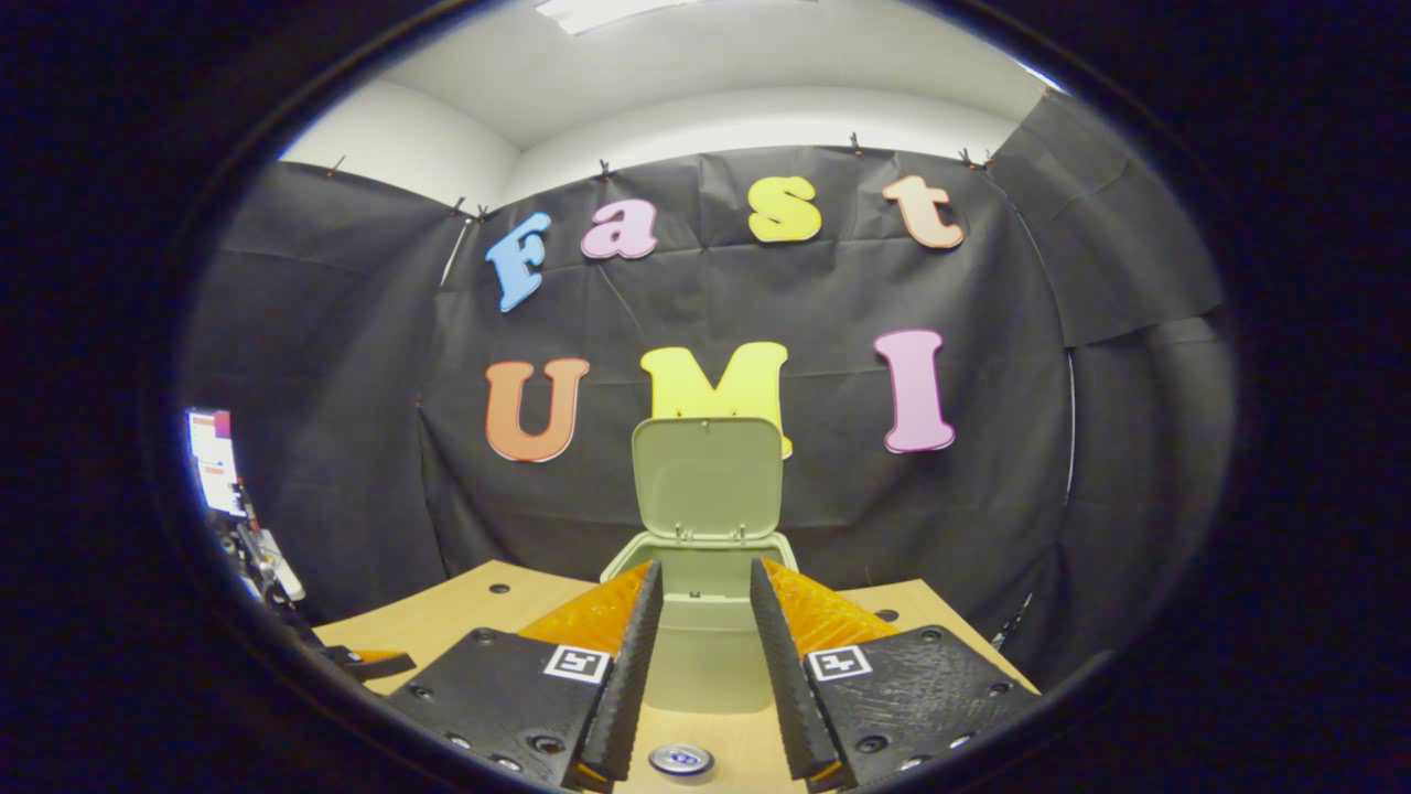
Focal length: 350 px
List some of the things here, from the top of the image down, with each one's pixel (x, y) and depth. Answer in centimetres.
orange letter: [917, 201], 66.6 cm
yellow letter: [783, 207], 79.7 cm
purple letter: [624, 227], 88.7 cm
blue letter: [512, 257], 90.7 cm
yellow letter: [749, 386], 80.2 cm
purple letter: [919, 425], 66.7 cm
orange letter: [505, 435], 83.2 cm
green trash bin: [709, 490], 46.3 cm

